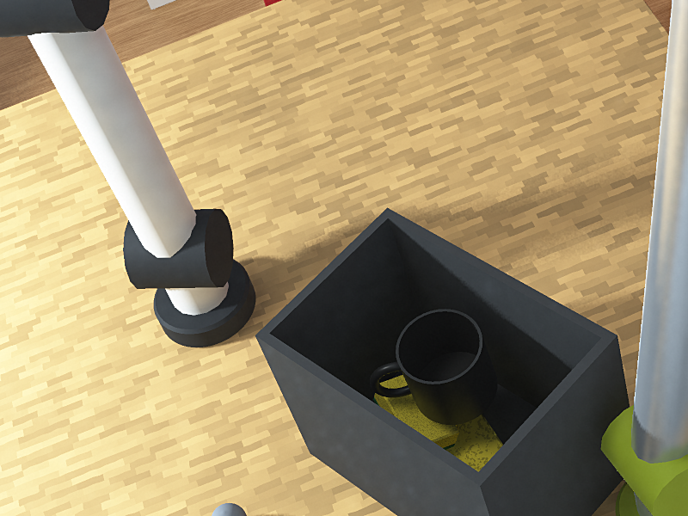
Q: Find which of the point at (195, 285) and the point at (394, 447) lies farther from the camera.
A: the point at (195, 285)
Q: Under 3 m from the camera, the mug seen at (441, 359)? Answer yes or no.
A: yes
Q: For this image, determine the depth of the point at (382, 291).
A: 1.64 m
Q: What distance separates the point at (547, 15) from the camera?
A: 2.06 m
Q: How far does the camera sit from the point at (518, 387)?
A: 1.66 m
